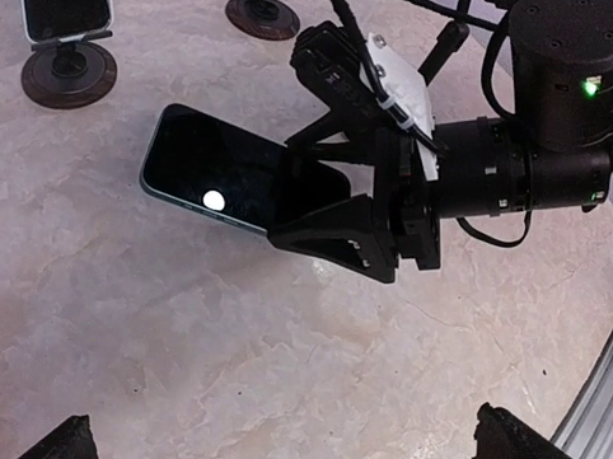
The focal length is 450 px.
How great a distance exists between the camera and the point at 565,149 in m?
0.199

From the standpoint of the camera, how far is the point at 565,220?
1.775 ft

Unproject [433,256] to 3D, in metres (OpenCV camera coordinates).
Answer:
(0.071, 0.015, 0.245)

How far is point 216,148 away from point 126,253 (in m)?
0.105

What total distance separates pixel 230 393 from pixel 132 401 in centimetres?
6.6

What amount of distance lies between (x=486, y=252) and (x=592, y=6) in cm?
32.1

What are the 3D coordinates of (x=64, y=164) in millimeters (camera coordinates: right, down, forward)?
(-194, -52, 322)

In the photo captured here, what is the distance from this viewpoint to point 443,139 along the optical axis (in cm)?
23.1

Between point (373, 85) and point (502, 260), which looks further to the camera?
point (502, 260)

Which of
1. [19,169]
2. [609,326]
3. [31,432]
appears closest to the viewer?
[31,432]

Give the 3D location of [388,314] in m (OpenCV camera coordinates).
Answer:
(0.068, 0.070, 0.365)

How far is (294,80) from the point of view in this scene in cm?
46.8

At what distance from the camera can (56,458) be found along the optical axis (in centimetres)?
7.3

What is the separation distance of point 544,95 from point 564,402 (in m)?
0.358

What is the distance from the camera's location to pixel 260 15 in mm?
494

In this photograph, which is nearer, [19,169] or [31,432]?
[31,432]

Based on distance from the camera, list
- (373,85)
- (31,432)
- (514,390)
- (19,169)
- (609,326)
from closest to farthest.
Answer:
(373,85)
(31,432)
(19,169)
(514,390)
(609,326)

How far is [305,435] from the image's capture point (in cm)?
29.1

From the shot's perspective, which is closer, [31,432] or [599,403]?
[31,432]

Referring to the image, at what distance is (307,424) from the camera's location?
29.6 centimetres

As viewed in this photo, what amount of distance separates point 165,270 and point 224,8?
349mm

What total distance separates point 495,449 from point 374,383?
25.3 cm

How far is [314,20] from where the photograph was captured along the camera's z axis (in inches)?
21.59
